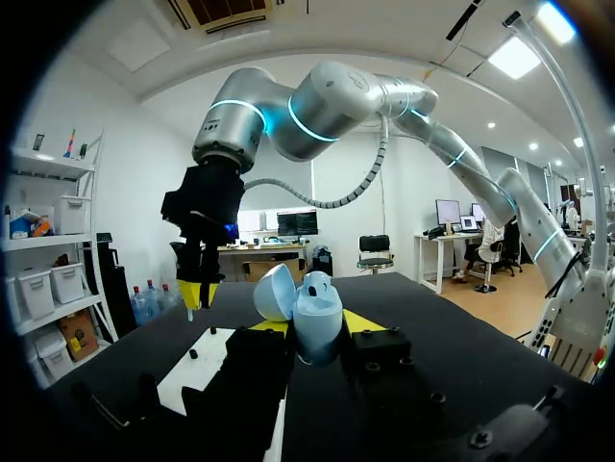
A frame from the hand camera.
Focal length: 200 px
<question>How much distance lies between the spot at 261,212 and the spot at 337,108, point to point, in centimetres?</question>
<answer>284.0 cm</answer>
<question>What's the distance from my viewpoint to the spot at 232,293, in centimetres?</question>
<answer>55.5 cm</answer>
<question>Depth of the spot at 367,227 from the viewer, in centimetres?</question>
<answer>283.3 cm</answer>
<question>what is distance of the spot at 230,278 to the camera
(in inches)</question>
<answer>108.0 in</answer>
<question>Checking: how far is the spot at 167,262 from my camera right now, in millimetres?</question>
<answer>2072 mm</answer>
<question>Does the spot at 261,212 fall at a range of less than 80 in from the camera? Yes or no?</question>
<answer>no</answer>
